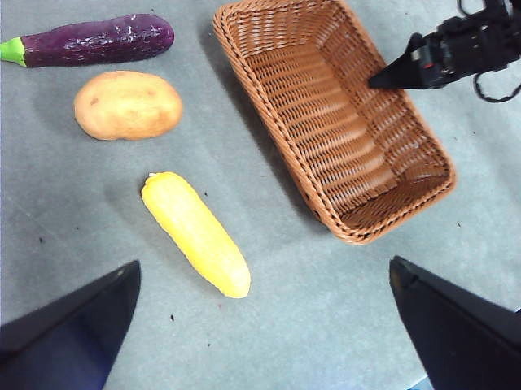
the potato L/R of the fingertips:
Left
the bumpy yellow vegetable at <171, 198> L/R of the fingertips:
Left
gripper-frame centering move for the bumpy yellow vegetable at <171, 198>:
Left: 3.2 inches, down: 1.7 inches
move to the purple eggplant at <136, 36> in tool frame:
Left: 5.2 inches, up: 3.6 inches, forward: 11.7 inches
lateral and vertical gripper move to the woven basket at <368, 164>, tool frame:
Right: 5.0 inches, down: 2.1 inches
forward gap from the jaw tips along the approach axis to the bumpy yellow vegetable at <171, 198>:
7.2 inches
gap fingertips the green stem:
13.8 inches
